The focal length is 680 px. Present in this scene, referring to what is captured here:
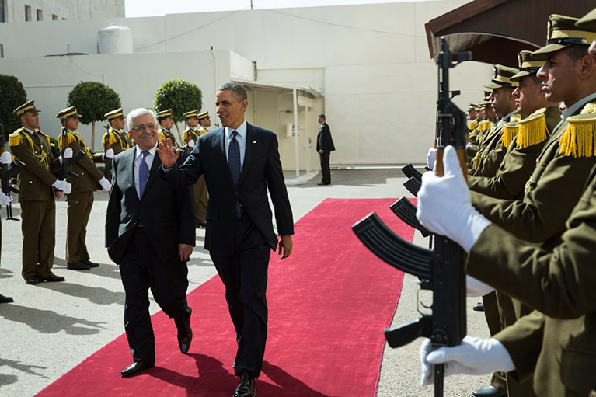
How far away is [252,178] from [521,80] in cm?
190

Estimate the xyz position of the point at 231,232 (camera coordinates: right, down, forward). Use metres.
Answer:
(-0.45, 0.23, 4.61)

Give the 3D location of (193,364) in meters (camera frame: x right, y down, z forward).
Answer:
(-0.77, 1.22, 4.97)

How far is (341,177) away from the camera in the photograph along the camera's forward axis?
2386 centimetres

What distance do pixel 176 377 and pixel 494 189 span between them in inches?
98.6

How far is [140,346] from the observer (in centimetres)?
487

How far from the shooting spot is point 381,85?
28278 mm

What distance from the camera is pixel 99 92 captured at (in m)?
22.1

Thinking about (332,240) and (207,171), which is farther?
(332,240)

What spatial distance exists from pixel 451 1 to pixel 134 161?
25579 millimetres

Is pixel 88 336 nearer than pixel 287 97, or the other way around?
pixel 88 336

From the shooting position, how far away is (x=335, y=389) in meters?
4.38

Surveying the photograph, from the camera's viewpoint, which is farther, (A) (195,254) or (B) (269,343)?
(A) (195,254)

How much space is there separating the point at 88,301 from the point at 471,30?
5.40 metres

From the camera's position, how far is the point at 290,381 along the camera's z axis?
15.0 ft

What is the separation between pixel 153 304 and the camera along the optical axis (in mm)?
6911

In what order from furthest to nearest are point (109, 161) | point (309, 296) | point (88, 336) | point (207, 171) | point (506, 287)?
point (109, 161) > point (309, 296) > point (88, 336) > point (207, 171) > point (506, 287)

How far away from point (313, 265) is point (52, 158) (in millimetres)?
3688

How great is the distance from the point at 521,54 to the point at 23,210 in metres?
6.17

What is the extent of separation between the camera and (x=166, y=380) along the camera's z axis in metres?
4.66

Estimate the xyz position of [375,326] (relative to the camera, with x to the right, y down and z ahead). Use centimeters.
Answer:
(67, 110, 581)

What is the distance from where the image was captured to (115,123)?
11965 mm

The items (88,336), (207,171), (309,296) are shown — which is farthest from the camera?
(309,296)
